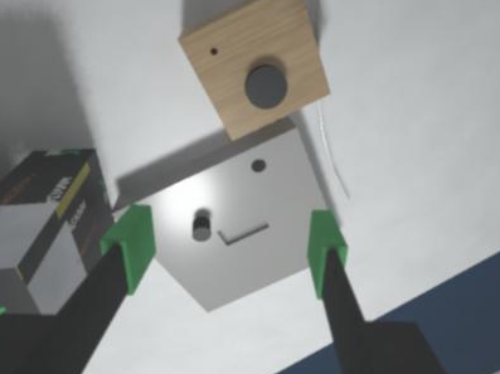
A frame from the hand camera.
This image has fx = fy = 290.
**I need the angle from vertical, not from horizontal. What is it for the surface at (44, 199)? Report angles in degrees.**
0

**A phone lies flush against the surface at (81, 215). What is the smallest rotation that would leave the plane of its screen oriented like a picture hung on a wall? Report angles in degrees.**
0

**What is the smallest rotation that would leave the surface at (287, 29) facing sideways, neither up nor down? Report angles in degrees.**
90

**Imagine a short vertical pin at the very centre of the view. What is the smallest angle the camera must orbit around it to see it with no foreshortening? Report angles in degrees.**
55

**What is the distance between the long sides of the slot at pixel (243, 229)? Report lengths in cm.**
2.4

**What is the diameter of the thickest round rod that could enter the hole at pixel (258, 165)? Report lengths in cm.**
1.4

